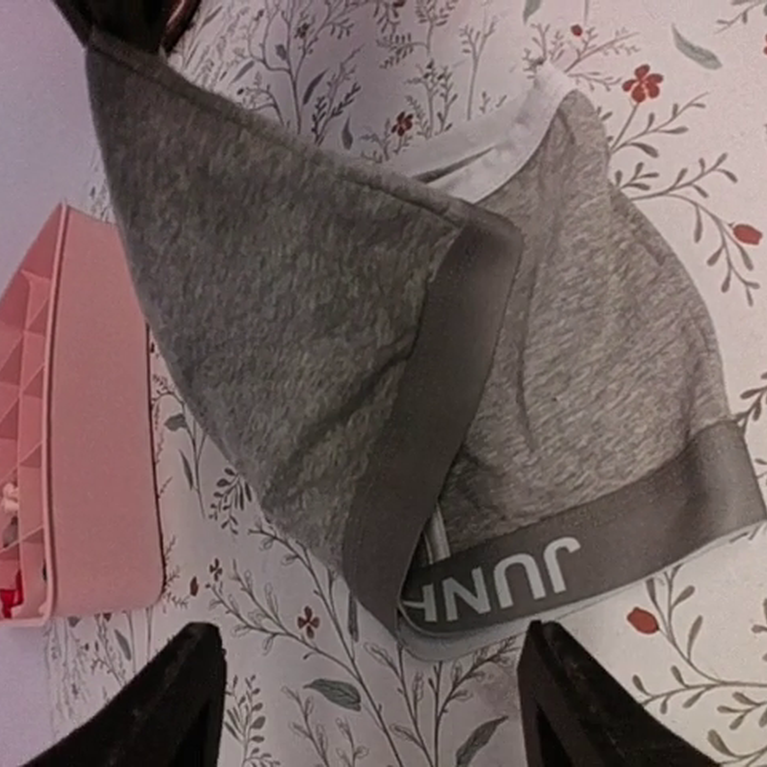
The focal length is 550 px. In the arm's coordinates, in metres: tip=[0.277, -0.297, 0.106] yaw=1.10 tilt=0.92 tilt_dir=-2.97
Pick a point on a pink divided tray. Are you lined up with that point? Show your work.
Pink divided tray: at (64, 419)
Where the gripper would land if it went straight down: (556, 583)
Offset right in the picture ≈ -0.263 m
Offset up in the picture ≈ 0.074 m
Picture right, in the arm's axes = (cos(yaw), sin(yaw)) = (cos(1.10), sin(1.10)) = (0.454, 0.891)
Picture up, in the arm's axes = (-sin(yaw), cos(yaw)) = (-0.891, 0.454)
Move = offset right × picture right + offset up × picture up = -0.263 × (0.454, 0.891) + 0.074 × (-0.891, 0.454) = (-0.185, -0.201) m
Goal = tip + move = (0.277, -0.297) + (-0.185, -0.201) = (0.092, -0.498) m
Length of the move = √((-0.185)² + (-0.201)²) = 0.273 m
Lined up (within 0.02 m)? 0.273 ≥ 0.02, so no
